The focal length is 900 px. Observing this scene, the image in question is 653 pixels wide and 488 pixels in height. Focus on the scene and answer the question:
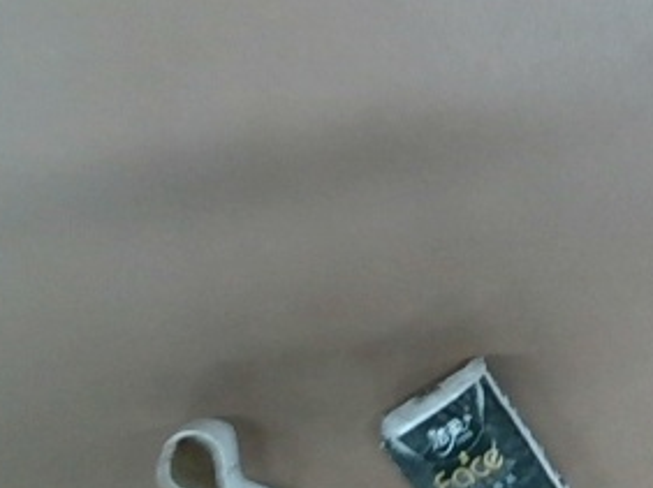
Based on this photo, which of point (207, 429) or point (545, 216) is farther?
point (207, 429)

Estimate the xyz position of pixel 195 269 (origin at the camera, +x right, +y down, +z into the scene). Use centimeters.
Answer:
(-5.6, 1.1, 41.2)

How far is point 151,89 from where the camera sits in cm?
39.7

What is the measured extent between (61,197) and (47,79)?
5.1 centimetres

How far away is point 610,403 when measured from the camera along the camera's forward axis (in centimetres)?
38.9

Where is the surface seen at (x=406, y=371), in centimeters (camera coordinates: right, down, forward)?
(3.7, 5.7, 40.4)

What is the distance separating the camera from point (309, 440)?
0.42 meters

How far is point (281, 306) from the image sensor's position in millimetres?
408

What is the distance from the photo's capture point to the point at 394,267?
0.39 metres

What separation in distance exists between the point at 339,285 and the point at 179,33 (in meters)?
0.13

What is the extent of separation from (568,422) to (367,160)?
0.15m

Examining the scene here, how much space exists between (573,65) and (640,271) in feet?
0.31

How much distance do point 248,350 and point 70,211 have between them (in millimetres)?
98

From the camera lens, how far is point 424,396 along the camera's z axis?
396 mm

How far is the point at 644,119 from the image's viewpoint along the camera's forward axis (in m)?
0.36

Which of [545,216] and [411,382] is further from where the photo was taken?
[411,382]

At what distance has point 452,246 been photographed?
1.271 ft

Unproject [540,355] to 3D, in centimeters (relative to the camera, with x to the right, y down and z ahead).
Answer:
(9.5, 4.9, 39.1)

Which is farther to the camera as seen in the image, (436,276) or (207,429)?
(207,429)

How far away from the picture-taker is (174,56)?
0.39 m
